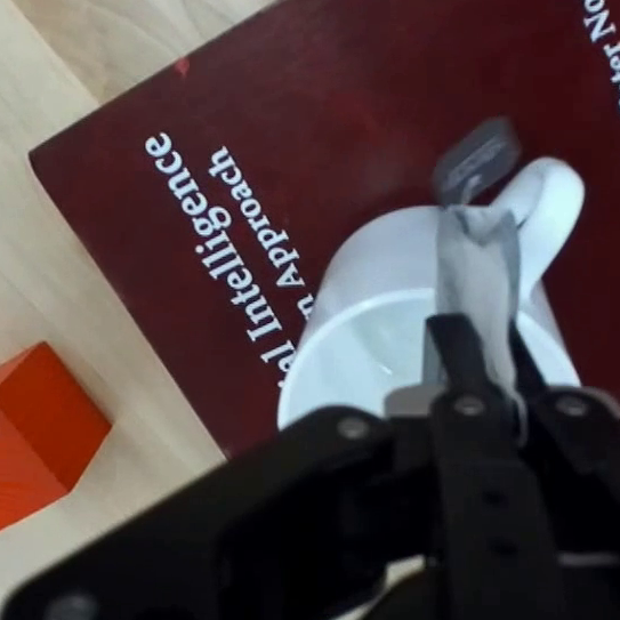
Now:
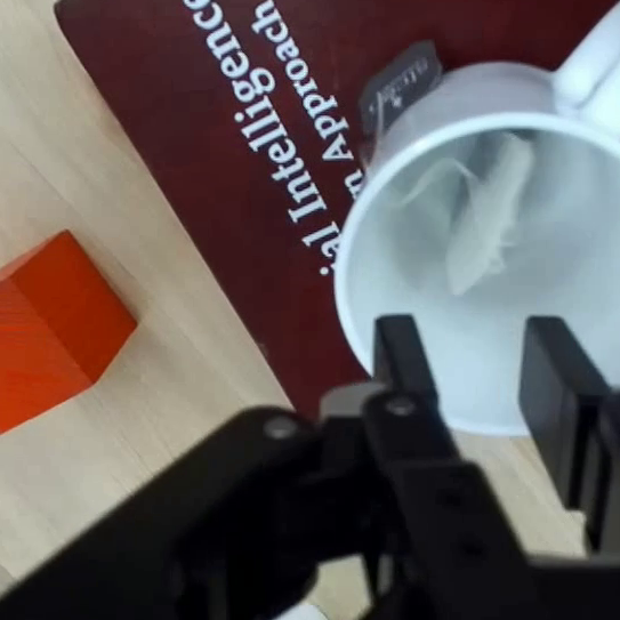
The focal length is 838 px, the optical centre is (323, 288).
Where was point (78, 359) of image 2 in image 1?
[53, 468]
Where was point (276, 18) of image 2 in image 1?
[231, 164]
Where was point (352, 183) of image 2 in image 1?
[304, 306]
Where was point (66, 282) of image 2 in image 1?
[43, 390]
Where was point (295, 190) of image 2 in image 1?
[252, 312]
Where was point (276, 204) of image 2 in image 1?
[236, 325]
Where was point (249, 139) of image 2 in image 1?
[209, 268]
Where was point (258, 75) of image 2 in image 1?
[216, 213]
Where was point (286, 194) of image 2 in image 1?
[244, 316]
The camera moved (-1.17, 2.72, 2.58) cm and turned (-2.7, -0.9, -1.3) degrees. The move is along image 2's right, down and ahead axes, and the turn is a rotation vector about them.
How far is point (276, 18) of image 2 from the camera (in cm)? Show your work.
Match in image 1: (231, 164)
Lens distortion: small
Corrected for the turn = (231, 164) rotated by (2.7, 0.9, 1.3) degrees = (247, 122)
Shift in y = 122 - 18 = 104 px
Pixels from centre = 122 - 288 = -166 px
Depth = (focal length * move down - pixels from centre * move ahead) / shift = (838 * 2.72 - (-166) * 2.58) / 104 = (2279.36 - (-428.28)) / 104 = 2707.64 / 104 = 26.0 cm
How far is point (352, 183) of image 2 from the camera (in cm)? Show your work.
Match in image 1: (304, 306)
Lens distortion: small
Corrected for the turn = (304, 306) rotated by (2.7, 0.9, 1.3) degrees = (317, 266)
Shift in y = 266 - 183 = 83 px
Pixels from centre = 266 - 288 = -22 px
Depth = (focal length * move down - pixels from centre * move ahead) / shift = (838 * 2.72 - (-22) * 2.58) / 83 = (2279.36 - (-56.76)) / 83 = 2336.12 / 83 = 28.1 cm
